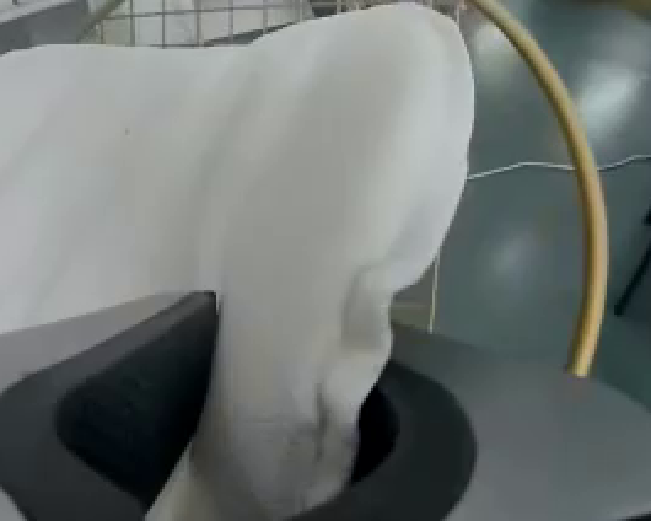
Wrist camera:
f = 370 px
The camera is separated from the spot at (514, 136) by 122.6 centimetres.
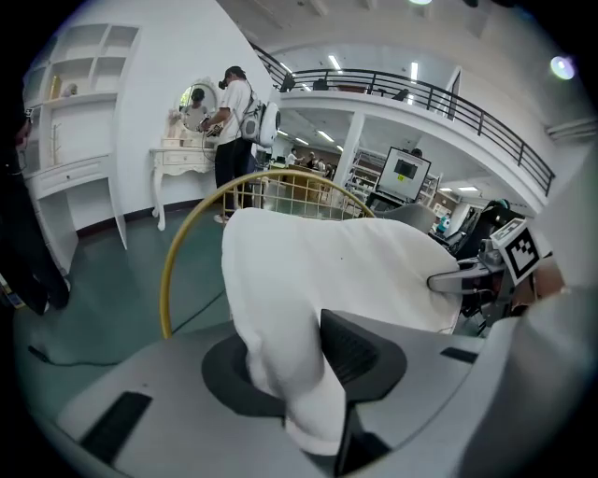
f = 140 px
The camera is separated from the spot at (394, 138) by 302.1 centimetres.
